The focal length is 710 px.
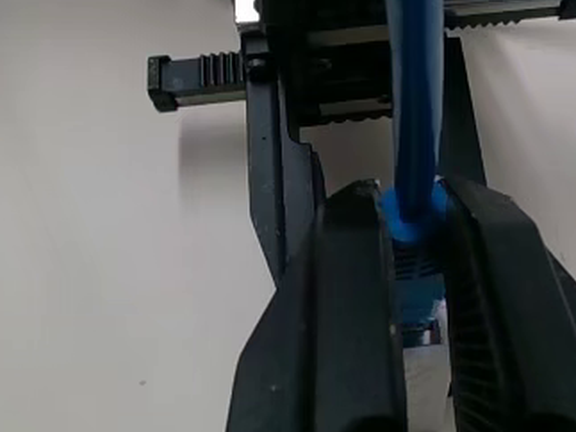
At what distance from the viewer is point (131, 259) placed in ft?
0.574

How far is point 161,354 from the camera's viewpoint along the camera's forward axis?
0.523 ft

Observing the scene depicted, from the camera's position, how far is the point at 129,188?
0.617ft

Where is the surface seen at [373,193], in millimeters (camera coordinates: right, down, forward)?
(10, -3, 84)

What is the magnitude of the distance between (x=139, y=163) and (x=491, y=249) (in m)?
0.135

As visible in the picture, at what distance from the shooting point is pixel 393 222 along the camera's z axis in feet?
0.295

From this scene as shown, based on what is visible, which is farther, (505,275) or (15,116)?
(15,116)

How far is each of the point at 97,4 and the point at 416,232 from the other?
18.4 centimetres

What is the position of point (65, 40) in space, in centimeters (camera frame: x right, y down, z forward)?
(-7.2, -5.7, 22.8)

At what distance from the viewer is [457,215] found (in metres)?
0.081

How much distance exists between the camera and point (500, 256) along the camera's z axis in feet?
0.237

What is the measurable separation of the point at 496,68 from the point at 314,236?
0.147 meters

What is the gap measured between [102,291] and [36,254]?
0.022 meters

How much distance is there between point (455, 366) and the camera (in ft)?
0.264

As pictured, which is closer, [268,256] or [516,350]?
[516,350]

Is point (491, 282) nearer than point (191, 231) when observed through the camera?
Yes

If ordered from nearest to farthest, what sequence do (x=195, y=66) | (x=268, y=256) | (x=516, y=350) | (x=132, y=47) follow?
(x=516, y=350)
(x=268, y=256)
(x=195, y=66)
(x=132, y=47)

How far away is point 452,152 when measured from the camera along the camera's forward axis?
13.9 centimetres

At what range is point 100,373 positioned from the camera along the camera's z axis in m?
0.159

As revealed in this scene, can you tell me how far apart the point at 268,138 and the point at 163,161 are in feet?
0.199

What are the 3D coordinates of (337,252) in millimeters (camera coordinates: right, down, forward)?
(5, 4, 74)

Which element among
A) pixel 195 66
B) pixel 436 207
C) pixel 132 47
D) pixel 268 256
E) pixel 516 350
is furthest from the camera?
pixel 132 47

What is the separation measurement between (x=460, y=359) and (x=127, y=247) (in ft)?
0.381
